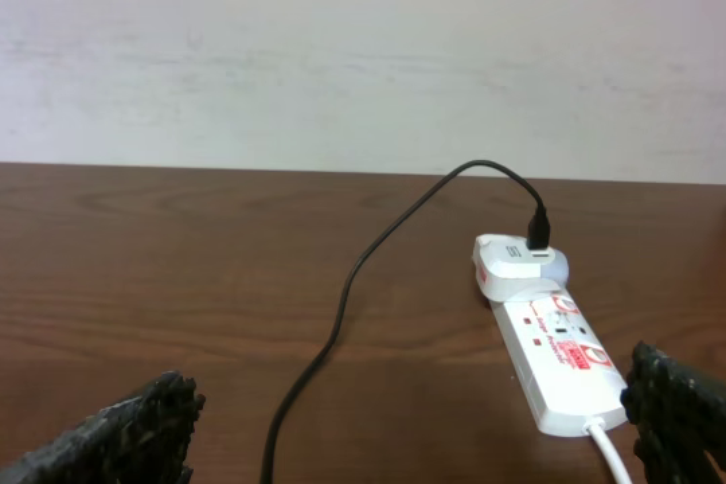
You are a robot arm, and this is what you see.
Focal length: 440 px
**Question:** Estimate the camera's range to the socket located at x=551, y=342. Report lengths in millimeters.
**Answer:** about 307mm

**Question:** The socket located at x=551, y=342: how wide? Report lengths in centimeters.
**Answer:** about 6cm

